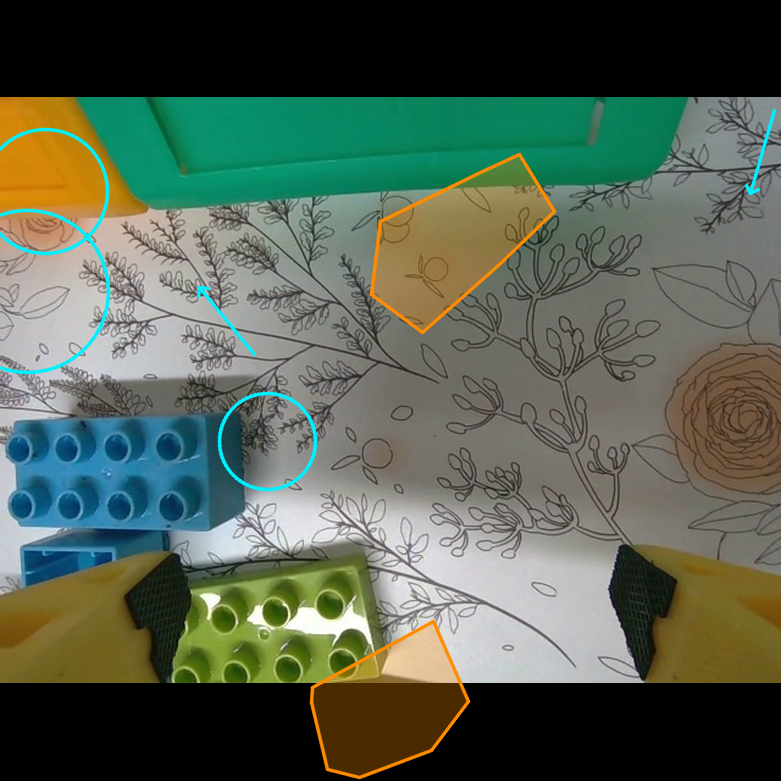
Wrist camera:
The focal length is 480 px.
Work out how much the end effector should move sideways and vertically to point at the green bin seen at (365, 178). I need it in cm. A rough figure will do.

left by 1 and up by 7

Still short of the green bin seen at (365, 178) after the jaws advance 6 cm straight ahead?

nope

